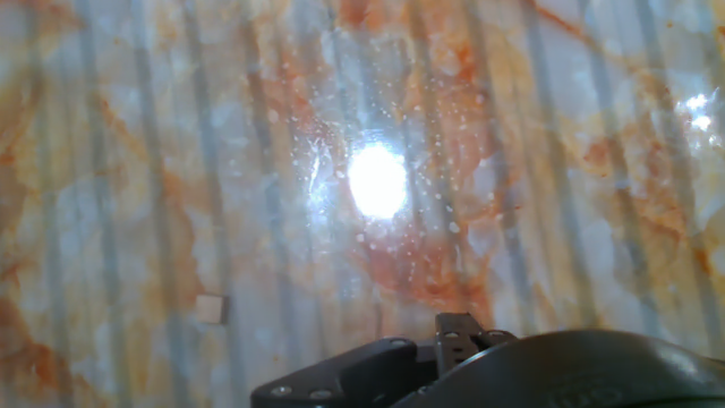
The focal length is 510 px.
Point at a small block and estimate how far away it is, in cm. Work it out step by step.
Position in the image: (210, 302)
Endpoints: (196, 309), (224, 309)
Span in pixels = 224 - 196 = 28 px
Physical span: about 2.2 cm
Distance = focal length * physical span / span in pixels = 510 * 2.2 / 28 = 40.1 cm
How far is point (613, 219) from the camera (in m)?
0.398
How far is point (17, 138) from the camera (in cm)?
42.3
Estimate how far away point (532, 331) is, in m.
0.392
